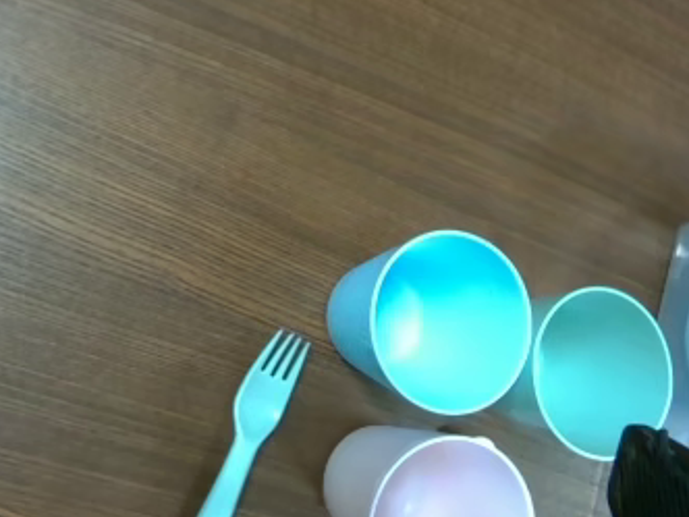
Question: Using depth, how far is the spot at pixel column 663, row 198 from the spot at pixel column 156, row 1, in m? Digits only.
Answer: 0.331

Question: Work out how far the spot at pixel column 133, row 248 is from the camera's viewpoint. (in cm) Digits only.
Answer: 32.3

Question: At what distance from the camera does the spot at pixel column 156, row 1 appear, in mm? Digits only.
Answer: 334

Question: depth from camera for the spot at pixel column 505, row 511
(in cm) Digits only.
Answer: 29.9

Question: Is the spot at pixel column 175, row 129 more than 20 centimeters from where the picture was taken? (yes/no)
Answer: yes

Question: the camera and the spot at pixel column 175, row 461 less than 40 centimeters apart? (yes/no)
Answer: yes

